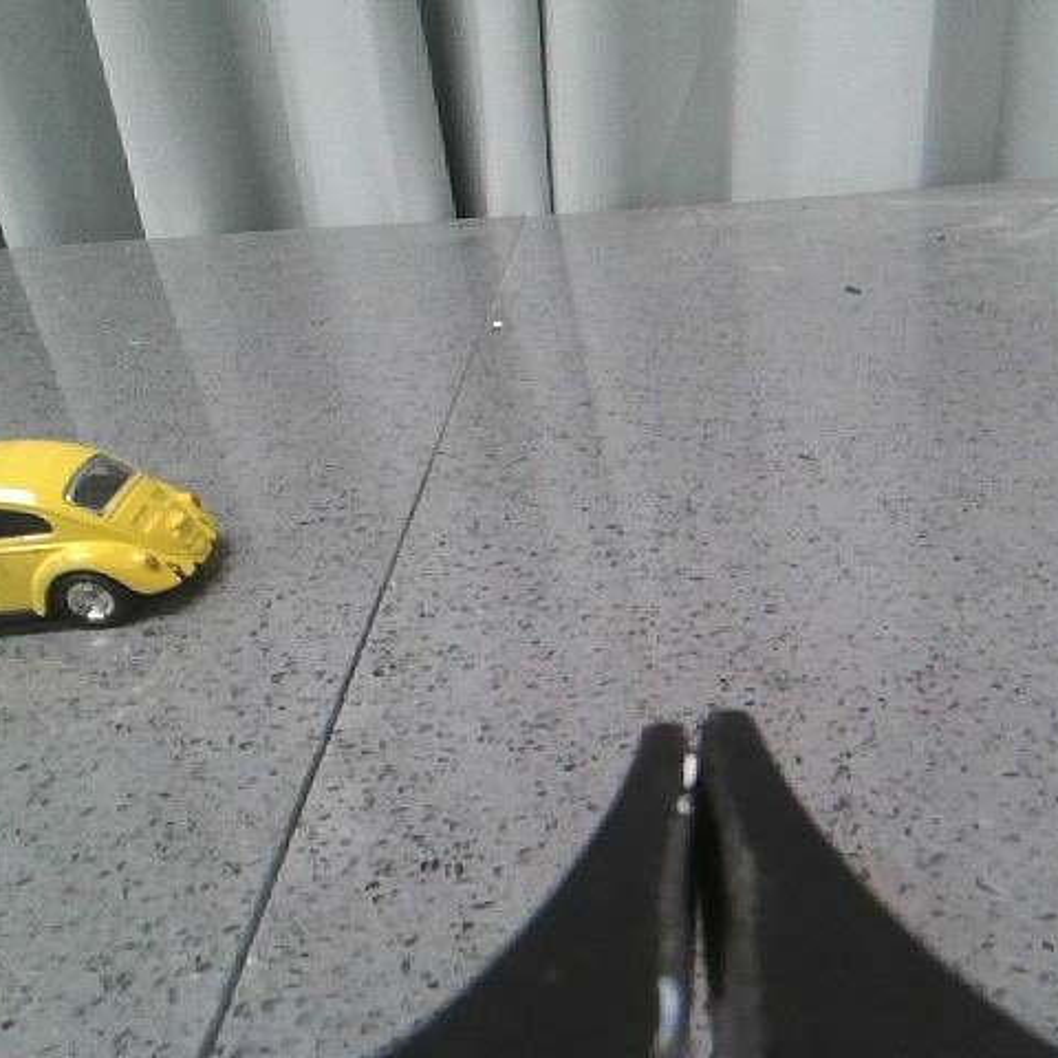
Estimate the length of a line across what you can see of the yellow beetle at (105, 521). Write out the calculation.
True size ≈ 4.7 cm
Endpoints: (105, 455), (105, 624)
Size in the image = 624 − 455 = 169 px
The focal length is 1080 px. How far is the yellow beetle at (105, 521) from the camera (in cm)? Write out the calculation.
Distance = focal length × true size / size in the image = 1080 × 4.7 / 169 = 30.0 cm
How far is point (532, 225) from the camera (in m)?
0.643
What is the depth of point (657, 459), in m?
0.354
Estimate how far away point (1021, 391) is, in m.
0.386
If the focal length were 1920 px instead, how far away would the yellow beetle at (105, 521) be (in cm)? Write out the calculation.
Distance = focal length × true size / size in the image = 1920 × 4.7 / 169 = 53.4 cm
